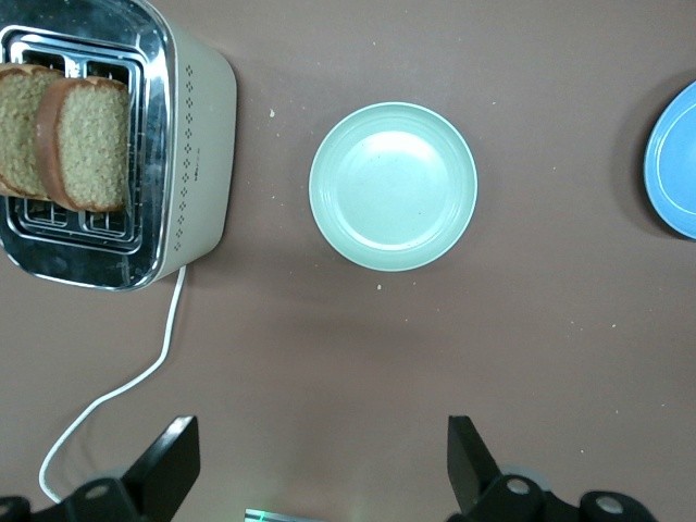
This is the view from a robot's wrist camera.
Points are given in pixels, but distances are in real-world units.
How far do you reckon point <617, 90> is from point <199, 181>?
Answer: Approximately 48.0cm.
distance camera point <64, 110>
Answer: Estimated at 30.2cm.
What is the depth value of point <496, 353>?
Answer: The depth is 56.9cm.
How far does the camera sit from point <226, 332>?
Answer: It's 58.0cm away.
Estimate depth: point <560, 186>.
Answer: Depth: 51.3cm.
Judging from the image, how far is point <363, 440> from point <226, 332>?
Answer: Roughly 25.3cm.
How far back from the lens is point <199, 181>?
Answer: 42.1cm or so.
